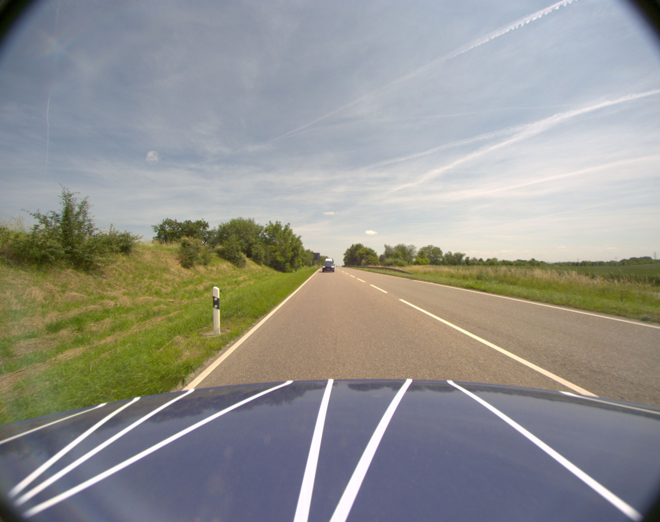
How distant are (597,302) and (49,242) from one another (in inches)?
637

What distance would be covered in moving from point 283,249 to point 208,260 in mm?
19772

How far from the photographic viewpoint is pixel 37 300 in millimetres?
6038

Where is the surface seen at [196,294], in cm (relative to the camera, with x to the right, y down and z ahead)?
(-662, 150, 1139)

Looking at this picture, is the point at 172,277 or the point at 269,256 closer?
the point at 172,277

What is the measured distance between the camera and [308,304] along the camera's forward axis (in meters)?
9.24

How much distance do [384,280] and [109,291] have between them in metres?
16.1

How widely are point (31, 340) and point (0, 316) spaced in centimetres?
112

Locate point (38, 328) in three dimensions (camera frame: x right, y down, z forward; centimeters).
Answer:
(-666, 147, 527)

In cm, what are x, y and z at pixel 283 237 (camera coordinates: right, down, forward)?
(-722, -394, 3478)

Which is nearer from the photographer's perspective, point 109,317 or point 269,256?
point 109,317

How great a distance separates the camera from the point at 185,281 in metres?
12.4

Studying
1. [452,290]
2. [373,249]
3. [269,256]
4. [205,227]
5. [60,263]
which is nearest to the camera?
[60,263]

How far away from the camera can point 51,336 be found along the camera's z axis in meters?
5.24

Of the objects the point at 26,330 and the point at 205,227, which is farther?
the point at 205,227

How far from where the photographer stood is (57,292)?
22.1 feet

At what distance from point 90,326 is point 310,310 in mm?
5996

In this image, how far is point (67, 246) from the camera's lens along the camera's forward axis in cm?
772

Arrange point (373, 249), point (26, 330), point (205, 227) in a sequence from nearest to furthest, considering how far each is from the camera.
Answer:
point (26, 330) < point (205, 227) < point (373, 249)

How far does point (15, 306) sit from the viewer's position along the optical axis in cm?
559

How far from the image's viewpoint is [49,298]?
6352 millimetres

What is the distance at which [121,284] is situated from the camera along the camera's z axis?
8844 mm

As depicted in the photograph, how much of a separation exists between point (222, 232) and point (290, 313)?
3091 cm
